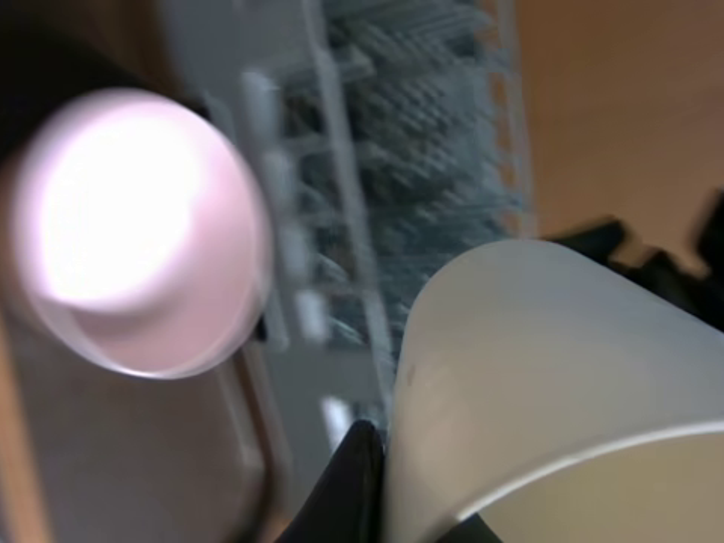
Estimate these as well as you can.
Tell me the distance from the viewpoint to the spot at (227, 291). 10.0 inches
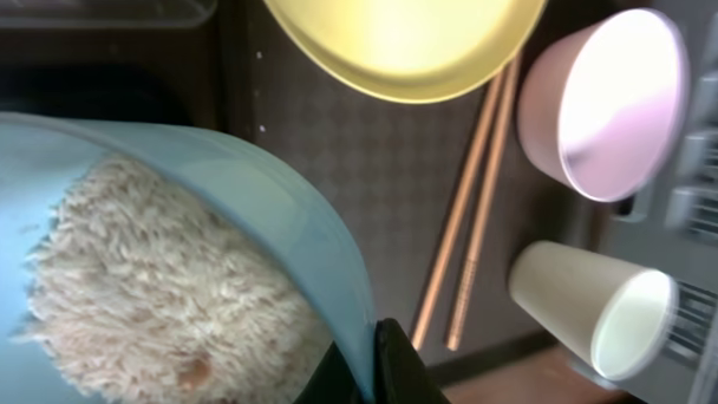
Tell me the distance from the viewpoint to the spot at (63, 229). 4.2 inches
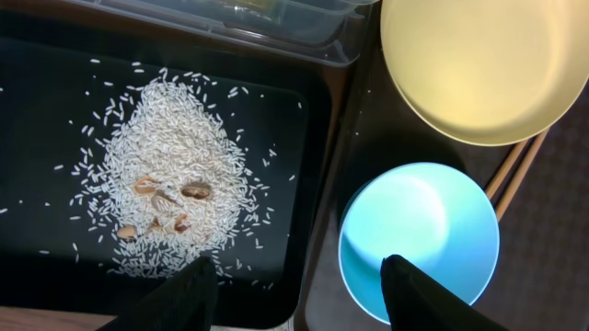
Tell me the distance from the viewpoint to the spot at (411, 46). 9.7 inches
